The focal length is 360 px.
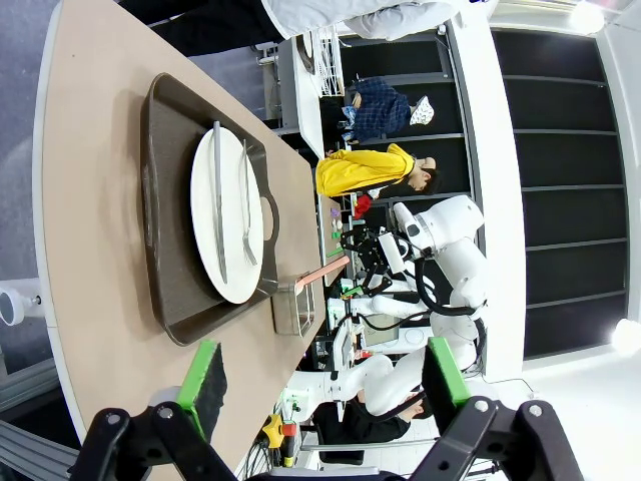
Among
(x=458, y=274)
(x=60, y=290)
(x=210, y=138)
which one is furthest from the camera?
(x=458, y=274)

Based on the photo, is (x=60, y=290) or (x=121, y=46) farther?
(x=121, y=46)

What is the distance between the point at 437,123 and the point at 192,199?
486.8 centimetres

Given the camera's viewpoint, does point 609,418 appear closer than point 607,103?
Yes

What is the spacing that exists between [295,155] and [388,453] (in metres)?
3.10

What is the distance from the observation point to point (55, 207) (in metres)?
0.22

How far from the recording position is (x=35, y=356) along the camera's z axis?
0.85 m

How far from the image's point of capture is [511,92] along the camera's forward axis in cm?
410.6

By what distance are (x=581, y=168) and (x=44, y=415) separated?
5.53 m

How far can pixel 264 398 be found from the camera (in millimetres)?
629

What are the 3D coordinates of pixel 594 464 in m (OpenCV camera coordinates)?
(2.430, 1.925, 2.101)

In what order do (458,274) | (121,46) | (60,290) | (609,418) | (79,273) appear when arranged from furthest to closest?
1. (609,418)
2. (458,274)
3. (121,46)
4. (79,273)
5. (60,290)

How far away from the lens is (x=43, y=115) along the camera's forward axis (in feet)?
0.67

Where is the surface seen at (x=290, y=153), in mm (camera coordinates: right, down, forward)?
(-81, -266, 1025)

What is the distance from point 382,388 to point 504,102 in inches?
174.88

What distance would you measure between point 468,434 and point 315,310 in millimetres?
1149

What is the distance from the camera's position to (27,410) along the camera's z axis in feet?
1.97

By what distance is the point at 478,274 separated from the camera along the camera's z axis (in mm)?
696

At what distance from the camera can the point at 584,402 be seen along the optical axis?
3066 millimetres

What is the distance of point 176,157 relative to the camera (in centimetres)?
40.2

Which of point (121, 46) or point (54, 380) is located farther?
point (54, 380)

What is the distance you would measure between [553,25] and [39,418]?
6.10 m

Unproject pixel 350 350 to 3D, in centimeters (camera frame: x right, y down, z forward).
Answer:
(25.7, 86.2, 292.6)
